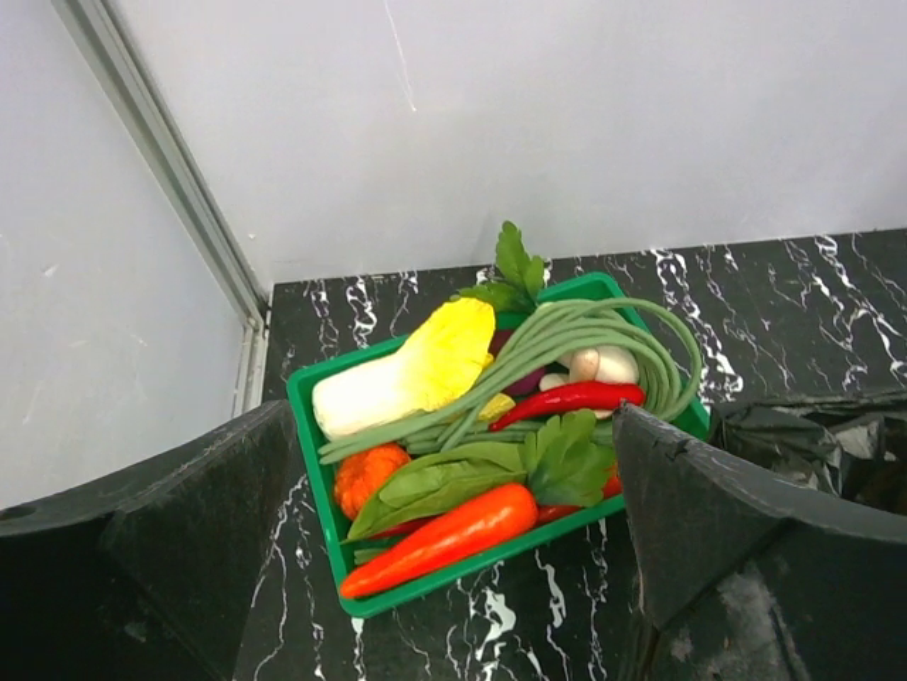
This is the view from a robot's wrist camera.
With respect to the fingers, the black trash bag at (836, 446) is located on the right.
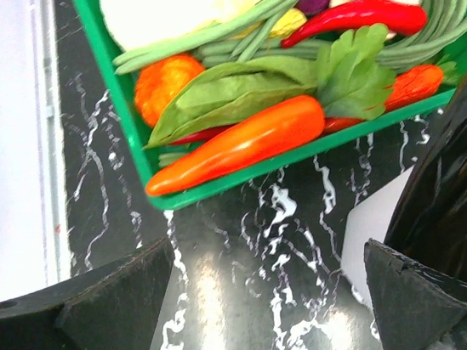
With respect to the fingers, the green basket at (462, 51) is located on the right.
